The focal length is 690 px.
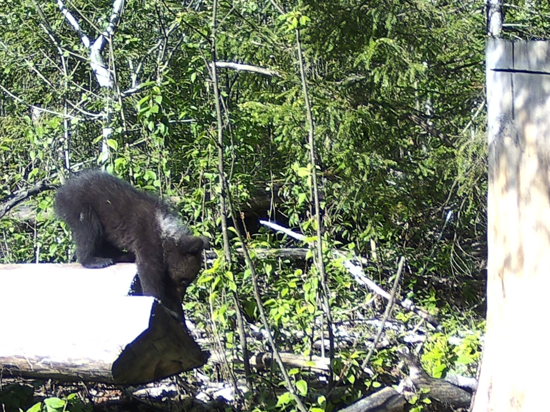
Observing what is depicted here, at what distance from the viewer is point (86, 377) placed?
4020 millimetres

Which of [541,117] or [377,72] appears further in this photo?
[377,72]

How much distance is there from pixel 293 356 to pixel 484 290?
4.29 m

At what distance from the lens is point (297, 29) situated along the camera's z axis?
200 inches

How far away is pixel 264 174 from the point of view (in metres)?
8.72

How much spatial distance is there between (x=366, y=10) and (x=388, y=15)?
282mm

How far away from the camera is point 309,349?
5848 millimetres

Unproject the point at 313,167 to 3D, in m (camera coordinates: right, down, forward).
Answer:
(0.28, -0.28, 4.97)

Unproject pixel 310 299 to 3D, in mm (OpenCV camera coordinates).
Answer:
(275, 722, 5325)

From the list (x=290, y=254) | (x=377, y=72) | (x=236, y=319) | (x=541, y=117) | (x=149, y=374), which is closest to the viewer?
(x=541, y=117)

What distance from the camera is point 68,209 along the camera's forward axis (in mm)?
6536

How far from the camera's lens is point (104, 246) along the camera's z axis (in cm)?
685

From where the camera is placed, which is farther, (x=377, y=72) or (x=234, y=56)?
(x=234, y=56)

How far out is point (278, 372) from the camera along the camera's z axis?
5609 millimetres

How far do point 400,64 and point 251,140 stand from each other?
5.88 ft

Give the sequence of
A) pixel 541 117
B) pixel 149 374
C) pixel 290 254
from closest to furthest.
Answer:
1. pixel 541 117
2. pixel 149 374
3. pixel 290 254

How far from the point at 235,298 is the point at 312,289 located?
602mm

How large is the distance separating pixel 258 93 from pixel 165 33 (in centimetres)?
129

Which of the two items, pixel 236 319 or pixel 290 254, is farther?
pixel 290 254

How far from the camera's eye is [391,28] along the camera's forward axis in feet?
24.0

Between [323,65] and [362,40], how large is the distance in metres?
0.55

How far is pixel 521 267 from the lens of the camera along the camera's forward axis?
3.43 meters

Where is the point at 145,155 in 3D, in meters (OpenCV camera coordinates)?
(-1.32, -0.52, 7.17)
